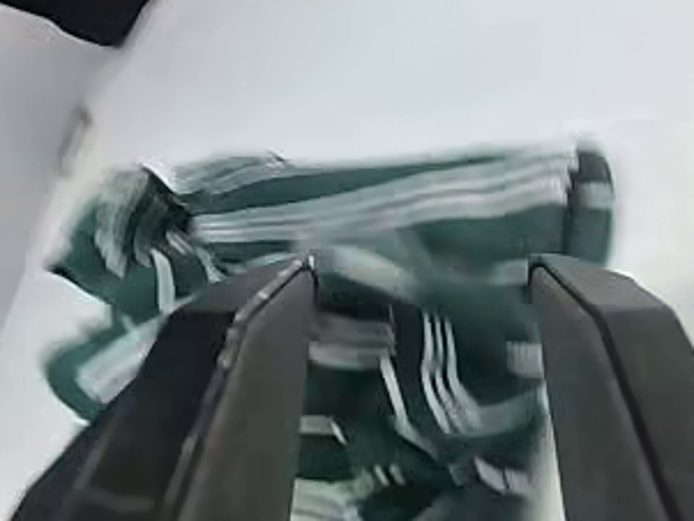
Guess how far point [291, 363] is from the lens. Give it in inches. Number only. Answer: 3.4
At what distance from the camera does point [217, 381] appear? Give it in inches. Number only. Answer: 2.6
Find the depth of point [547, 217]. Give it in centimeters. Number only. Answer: 16.3
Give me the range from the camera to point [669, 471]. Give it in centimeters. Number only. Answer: 5.6
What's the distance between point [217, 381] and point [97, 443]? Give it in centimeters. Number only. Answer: 1.1
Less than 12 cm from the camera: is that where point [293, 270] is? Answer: Yes
